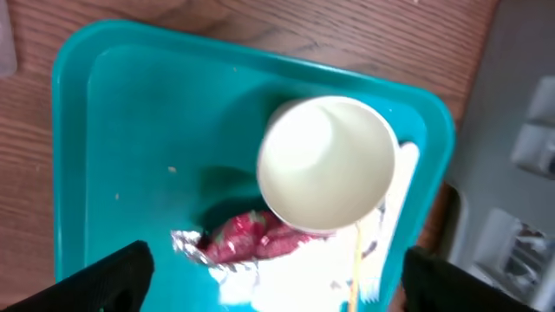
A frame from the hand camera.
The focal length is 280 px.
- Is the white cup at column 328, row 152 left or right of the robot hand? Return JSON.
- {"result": "right"}
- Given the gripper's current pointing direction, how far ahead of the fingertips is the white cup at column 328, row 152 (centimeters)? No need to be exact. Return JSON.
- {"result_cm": 13}
